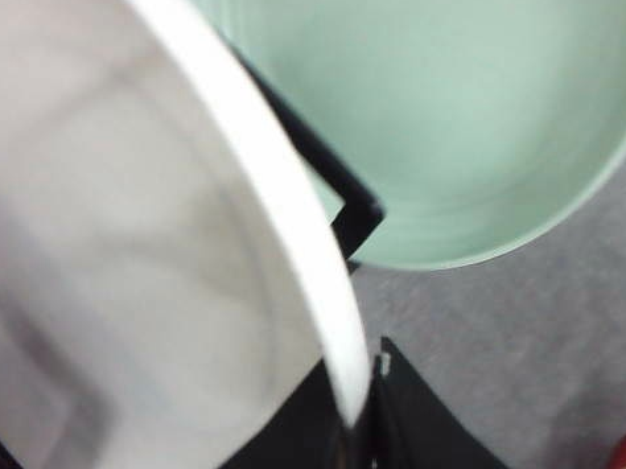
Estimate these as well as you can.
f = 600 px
The z-distance from the camera to the point at (390, 145) is 26.4 cm.
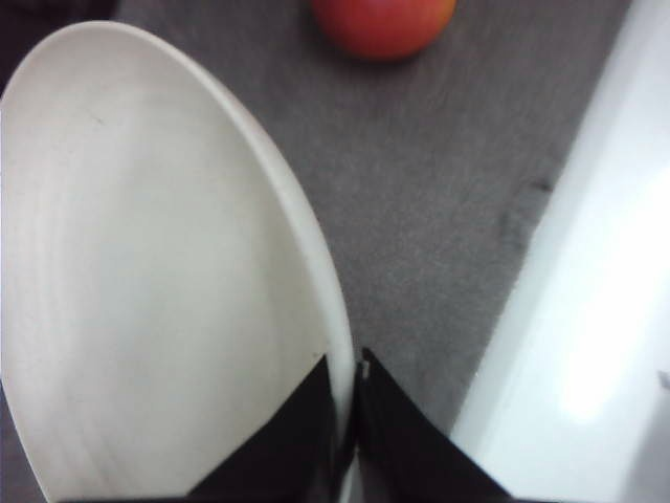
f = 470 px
The z-distance from the camera to the point at (214, 209) is 14.8 cm.
